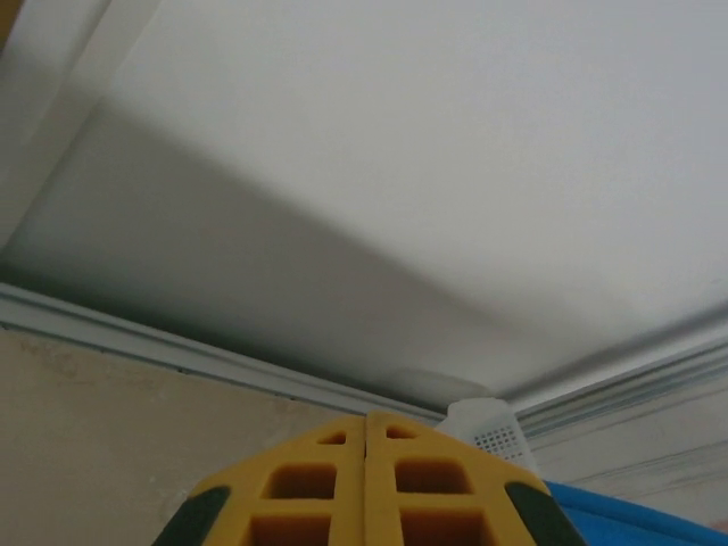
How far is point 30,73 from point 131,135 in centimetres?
7.9

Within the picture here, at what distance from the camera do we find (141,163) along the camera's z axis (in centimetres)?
40.7

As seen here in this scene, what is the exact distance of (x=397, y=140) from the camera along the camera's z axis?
417 mm

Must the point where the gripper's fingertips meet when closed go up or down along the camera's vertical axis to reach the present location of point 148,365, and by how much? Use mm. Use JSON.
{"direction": "down", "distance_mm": 73}

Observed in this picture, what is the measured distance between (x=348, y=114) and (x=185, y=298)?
33.1 cm

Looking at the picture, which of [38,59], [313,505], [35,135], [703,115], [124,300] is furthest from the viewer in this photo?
[124,300]

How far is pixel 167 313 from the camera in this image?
59.1 cm

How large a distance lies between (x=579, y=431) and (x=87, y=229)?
898 millimetres

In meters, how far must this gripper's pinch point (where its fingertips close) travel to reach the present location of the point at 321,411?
0.595

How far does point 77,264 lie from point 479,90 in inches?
18.34

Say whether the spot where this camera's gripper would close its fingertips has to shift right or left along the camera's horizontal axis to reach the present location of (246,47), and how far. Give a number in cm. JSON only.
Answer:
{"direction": "left", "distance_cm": 8.7}

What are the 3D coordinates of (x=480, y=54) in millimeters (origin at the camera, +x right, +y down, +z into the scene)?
(99, -176, 359)

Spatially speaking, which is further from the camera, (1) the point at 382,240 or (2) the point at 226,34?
(1) the point at 382,240

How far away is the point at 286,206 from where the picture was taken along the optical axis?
1.533ft

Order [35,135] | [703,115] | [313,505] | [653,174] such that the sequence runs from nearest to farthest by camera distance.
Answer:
[313,505] < [35,135] < [703,115] < [653,174]

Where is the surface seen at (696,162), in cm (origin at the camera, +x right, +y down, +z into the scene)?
(36.9, -11.8, 47.9)

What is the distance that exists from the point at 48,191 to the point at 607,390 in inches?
37.01

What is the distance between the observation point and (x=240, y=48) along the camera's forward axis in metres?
0.337

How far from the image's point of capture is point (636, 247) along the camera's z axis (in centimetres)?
59.2

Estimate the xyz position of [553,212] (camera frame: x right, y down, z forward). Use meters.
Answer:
(0.228, -0.068, 0.519)

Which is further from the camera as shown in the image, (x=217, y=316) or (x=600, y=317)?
(x=600, y=317)

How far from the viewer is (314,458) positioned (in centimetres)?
7.2

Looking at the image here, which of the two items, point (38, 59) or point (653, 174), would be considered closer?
point (38, 59)

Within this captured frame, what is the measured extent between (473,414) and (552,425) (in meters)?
0.192

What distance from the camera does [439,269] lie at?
0.582 meters

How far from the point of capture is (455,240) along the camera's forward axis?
1.769 ft

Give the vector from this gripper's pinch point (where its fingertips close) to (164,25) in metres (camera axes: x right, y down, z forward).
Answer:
(-0.143, -0.212, 0.225)
